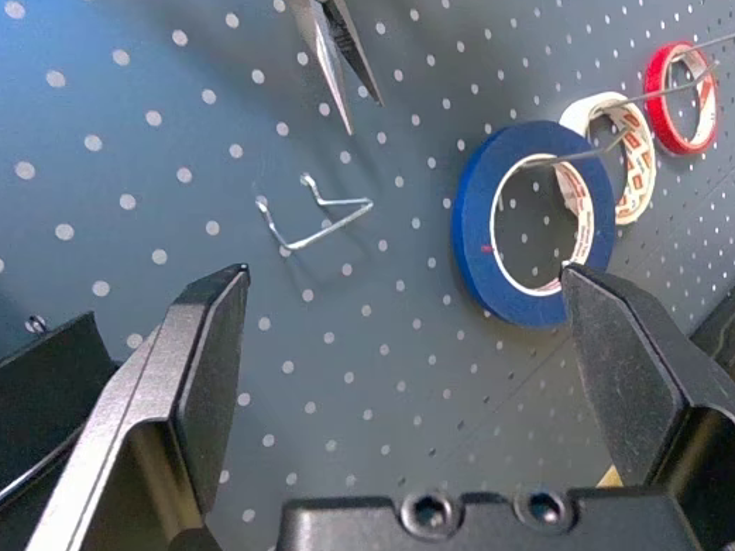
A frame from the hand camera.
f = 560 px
Out of pixel (553, 267) and pixel (99, 234), closest to the camera is pixel (99, 234).
Relative to the camera, pixel (27, 73) sits at a depth of 21 cm.
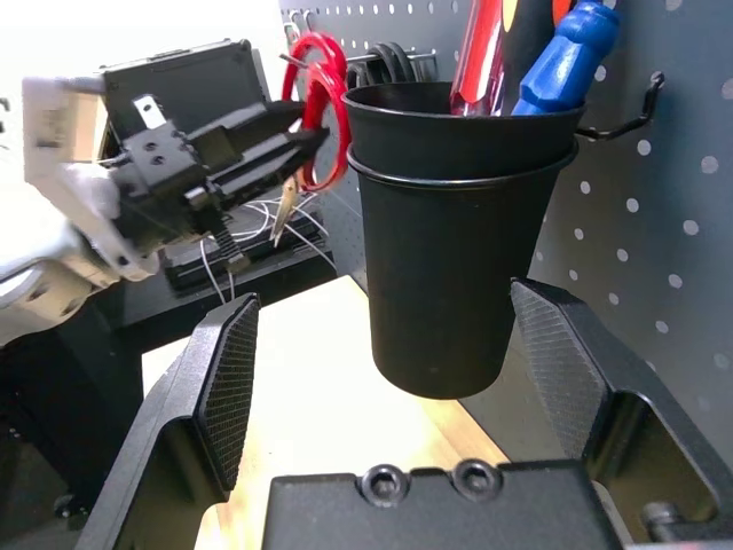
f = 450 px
Out of the black cup seen at (458, 229) and pixel (531, 36), closest to the camera is the black cup seen at (458, 229).
Relative to the camera, pixel (400, 170) sits at a depth of 14 cm.
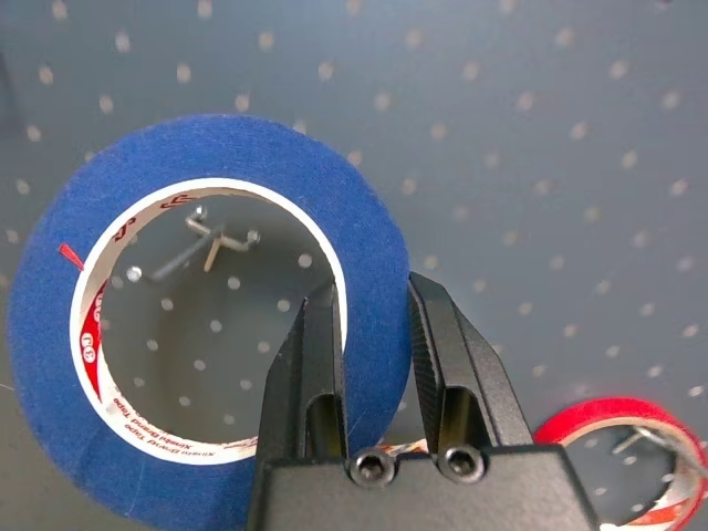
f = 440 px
Out of pixel (538, 342) and pixel (564, 85), closest to the camera is pixel (564, 85).
Relative to the camera, pixel (642, 346) sits at a depth of 22 cm.
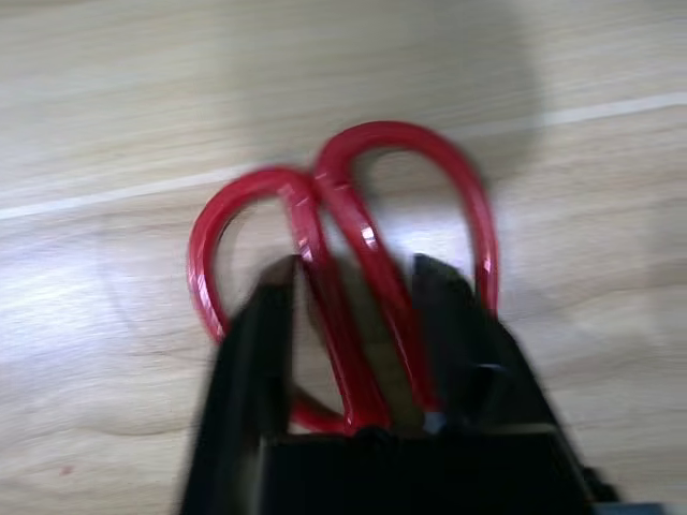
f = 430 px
Relative to the camera, the scissors seen at (485, 248) sits at a depth of 13 cm.
